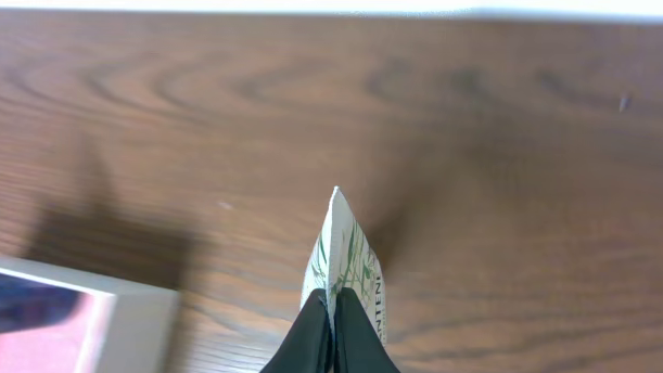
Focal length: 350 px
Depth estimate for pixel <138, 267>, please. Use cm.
34.4
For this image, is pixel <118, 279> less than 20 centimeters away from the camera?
no
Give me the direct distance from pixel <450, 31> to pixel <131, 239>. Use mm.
391
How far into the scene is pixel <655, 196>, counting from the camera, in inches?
11.8
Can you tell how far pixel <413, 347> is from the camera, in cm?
29.3
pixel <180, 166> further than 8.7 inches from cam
yes
